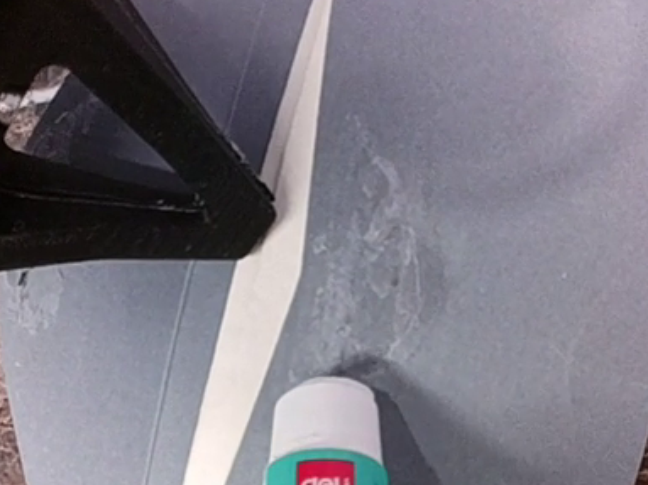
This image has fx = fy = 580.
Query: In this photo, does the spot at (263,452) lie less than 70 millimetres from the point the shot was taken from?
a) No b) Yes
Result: a
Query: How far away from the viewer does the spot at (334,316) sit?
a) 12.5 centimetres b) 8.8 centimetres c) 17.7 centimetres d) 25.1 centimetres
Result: a
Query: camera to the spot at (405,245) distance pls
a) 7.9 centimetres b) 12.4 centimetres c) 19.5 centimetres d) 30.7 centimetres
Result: b
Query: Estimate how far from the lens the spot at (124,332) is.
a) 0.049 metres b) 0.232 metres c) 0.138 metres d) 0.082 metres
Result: c
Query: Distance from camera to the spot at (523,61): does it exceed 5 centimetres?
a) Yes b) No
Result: a
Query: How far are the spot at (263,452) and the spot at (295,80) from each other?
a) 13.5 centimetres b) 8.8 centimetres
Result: b
